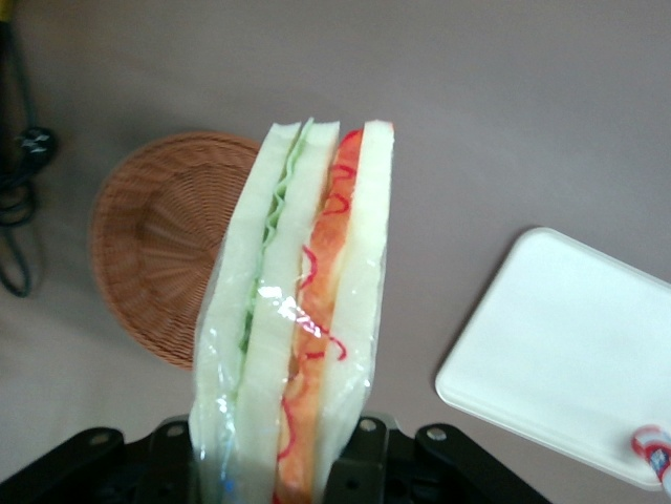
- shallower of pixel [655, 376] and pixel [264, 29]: pixel [264, 29]
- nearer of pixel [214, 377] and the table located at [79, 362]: pixel [214, 377]
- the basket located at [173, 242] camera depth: 509 mm
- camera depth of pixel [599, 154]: 466 mm
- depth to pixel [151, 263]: 517 mm
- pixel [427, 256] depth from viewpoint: 511 mm
